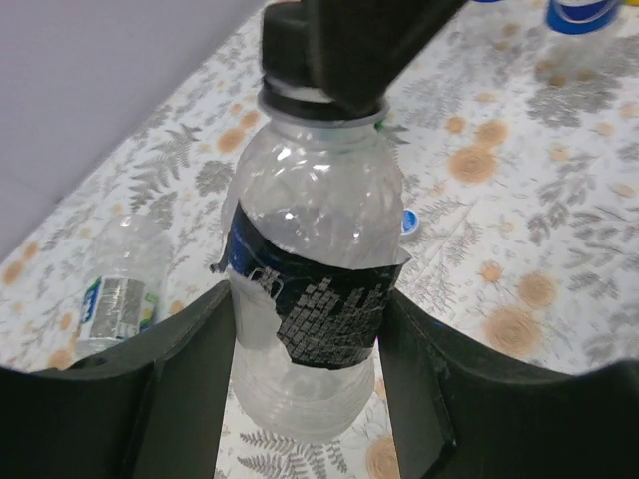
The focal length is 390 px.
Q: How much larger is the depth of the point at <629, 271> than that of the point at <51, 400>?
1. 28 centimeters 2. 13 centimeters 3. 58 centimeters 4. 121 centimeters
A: 1.
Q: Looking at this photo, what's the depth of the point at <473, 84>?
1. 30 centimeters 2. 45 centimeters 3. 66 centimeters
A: 2.
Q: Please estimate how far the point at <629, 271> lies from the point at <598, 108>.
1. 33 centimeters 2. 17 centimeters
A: 2.
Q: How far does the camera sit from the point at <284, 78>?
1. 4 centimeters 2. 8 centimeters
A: 2.
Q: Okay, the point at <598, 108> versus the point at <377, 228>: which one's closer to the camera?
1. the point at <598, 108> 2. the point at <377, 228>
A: 2.
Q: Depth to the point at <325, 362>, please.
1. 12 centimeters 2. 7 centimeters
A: 1.
